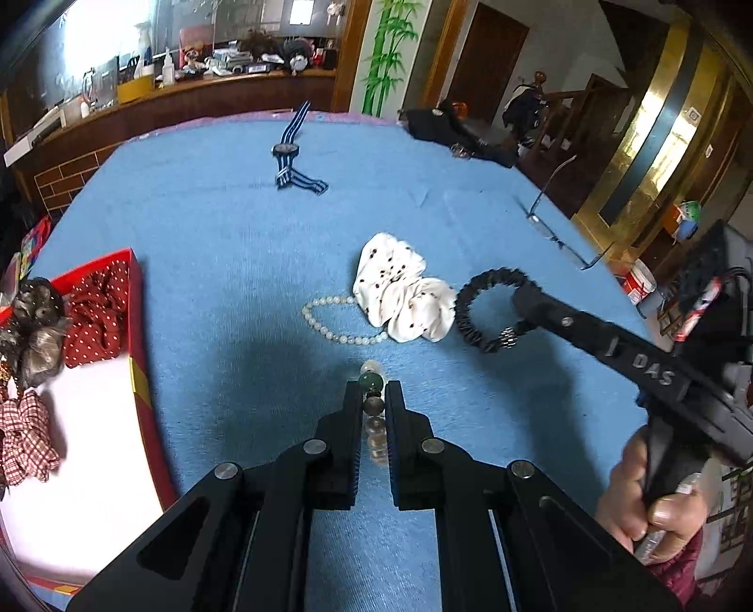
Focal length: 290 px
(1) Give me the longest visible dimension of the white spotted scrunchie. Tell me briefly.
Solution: About 0.089 metres, I think.
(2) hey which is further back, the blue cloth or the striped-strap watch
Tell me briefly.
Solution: The striped-strap watch, I'd say.
